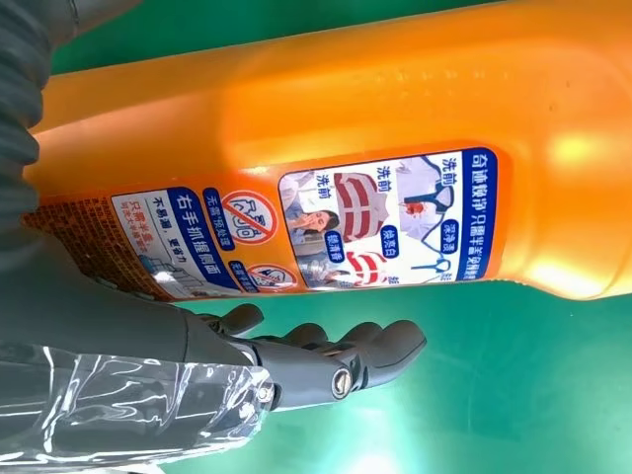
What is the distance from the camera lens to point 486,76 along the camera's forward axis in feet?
0.378

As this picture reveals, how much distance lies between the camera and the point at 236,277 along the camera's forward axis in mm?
150

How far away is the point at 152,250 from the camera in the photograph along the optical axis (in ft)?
0.465

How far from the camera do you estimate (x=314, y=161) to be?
4.87 inches

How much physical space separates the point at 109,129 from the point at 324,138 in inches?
2.67

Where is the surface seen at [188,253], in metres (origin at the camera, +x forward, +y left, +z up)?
(0.143, 0.044, -0.006)

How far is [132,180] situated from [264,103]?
0.049 m

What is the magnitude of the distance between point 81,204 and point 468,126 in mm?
120

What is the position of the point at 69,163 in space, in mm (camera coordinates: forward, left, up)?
(131, 80, 24)

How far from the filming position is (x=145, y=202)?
133mm

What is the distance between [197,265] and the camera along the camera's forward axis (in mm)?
146

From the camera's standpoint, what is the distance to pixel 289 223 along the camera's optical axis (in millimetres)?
134

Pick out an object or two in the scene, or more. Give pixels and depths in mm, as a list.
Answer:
- orange plastic bottle (412, 138): 119 mm
- glossy paper label (323, 232): 136 mm

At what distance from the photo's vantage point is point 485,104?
116 millimetres
